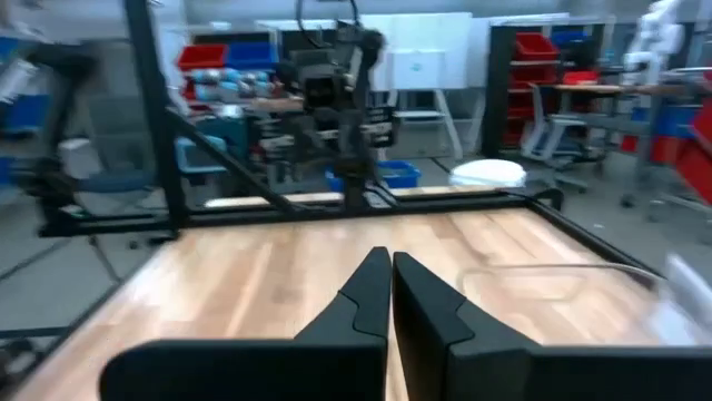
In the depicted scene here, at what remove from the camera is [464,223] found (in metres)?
0.684

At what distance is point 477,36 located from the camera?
4211 millimetres

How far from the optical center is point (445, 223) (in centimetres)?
68.8

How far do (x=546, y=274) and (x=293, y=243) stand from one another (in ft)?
1.324

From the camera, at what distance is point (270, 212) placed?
73.7 centimetres

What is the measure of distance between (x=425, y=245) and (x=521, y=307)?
0.197 m

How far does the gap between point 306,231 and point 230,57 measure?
10.951 ft

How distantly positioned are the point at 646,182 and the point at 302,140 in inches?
135.38

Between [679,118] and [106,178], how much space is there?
4026 mm

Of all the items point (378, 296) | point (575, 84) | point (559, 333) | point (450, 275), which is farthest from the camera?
point (575, 84)

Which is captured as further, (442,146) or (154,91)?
(442,146)

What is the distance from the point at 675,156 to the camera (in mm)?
2549

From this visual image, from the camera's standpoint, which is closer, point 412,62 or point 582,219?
point 582,219

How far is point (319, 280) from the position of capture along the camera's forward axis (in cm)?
51.7

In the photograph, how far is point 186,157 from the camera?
2268 mm

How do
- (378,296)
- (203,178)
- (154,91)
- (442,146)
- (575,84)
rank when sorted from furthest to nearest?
1. (442,146)
2. (575,84)
3. (203,178)
4. (154,91)
5. (378,296)

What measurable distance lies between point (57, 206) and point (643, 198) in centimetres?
364.9

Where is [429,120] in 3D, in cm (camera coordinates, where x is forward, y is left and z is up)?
(468.9, -92.3, 106.3)

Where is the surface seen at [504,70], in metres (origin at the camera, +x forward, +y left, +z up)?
(3.843, -1.560, 1.413)

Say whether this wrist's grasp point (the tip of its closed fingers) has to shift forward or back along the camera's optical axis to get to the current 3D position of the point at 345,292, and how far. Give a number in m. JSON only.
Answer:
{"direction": "back", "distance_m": 0.034}

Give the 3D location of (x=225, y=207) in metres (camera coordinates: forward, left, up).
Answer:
(0.773, 0.288, -0.011)

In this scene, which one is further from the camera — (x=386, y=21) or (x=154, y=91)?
(x=386, y=21)

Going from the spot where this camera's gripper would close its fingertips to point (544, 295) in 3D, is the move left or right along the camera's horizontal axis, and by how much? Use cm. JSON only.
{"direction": "right", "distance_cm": 22.8}

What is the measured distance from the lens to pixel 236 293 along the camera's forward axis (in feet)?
1.623

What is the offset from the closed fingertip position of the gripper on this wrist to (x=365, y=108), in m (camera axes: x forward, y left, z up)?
(0.366, 0.002, 0.142)

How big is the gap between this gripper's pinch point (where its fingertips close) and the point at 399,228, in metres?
0.569

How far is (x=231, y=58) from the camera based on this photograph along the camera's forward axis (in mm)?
3465
